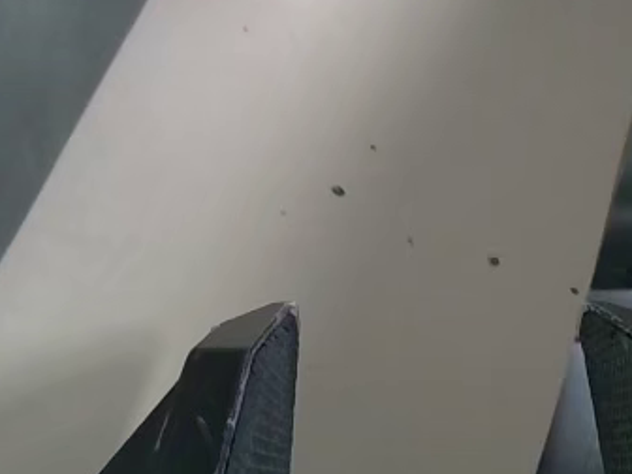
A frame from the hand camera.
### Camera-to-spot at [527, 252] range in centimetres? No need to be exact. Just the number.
16

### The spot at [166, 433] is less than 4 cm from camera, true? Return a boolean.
false

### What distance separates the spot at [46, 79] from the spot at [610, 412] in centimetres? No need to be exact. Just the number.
11

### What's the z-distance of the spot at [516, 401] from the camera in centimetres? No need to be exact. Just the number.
14

